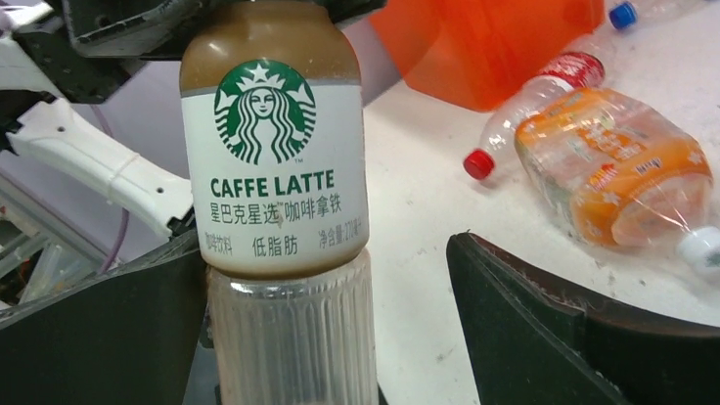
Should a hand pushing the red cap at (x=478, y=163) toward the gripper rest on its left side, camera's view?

No.

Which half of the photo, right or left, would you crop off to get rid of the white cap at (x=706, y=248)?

Right.

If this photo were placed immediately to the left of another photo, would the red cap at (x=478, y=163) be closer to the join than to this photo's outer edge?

Yes.

